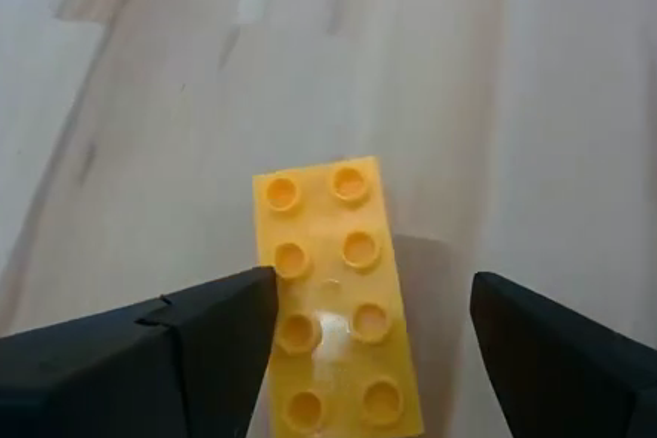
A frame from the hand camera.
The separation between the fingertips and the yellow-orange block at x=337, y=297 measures 9 mm.
